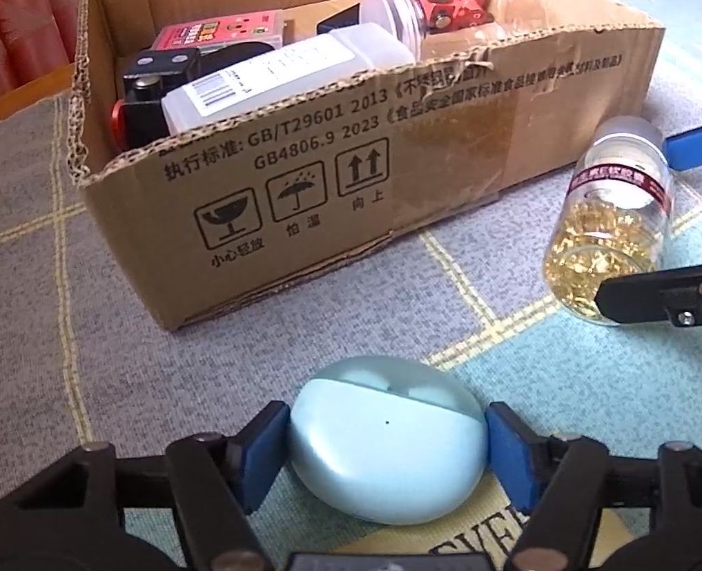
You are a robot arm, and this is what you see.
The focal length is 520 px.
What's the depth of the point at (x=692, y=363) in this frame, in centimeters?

16.7 centimeters from the camera.

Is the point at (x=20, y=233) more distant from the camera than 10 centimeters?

Yes

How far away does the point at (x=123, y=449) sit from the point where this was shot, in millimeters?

It's 160 millimeters away.

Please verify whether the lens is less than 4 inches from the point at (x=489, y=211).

No

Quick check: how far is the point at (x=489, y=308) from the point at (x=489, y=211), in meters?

Somewhere around 0.052 meters.

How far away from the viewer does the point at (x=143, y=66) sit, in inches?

Depth: 7.3 inches.

